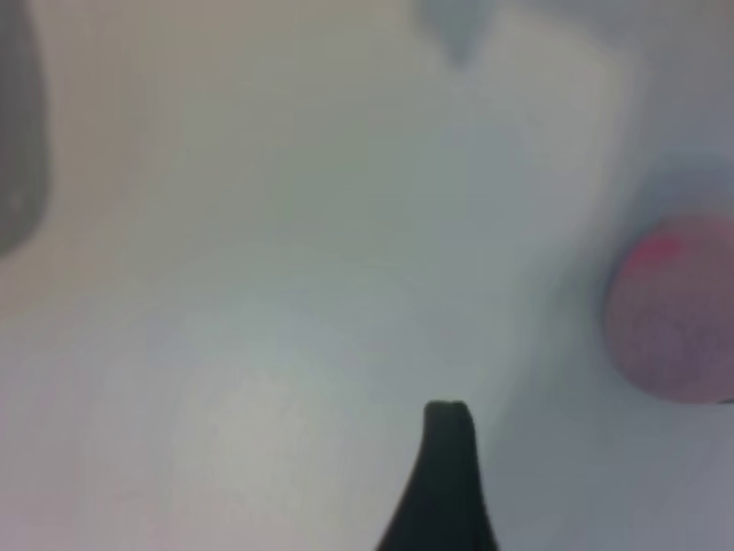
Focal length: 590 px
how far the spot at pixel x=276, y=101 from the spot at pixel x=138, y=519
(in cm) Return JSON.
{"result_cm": 21}
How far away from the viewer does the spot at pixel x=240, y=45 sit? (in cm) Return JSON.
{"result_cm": 26}
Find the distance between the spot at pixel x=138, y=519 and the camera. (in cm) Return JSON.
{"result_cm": 29}
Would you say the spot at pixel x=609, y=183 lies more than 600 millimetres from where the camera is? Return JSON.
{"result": false}
